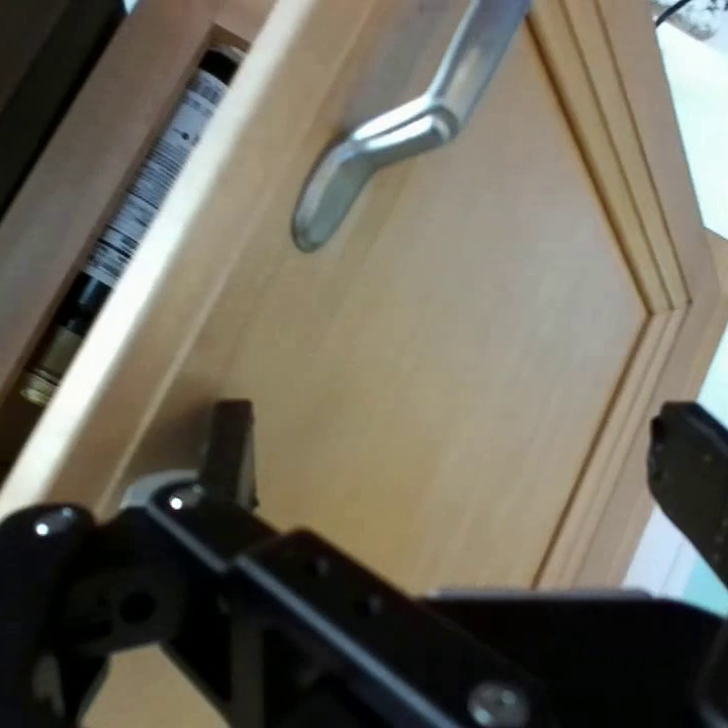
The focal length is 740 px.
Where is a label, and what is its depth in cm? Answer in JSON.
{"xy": [112, 244], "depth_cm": 42.3}
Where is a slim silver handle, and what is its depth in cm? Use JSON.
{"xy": [414, 127], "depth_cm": 16.9}
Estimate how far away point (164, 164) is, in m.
0.432
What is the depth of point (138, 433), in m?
0.154
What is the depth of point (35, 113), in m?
0.370
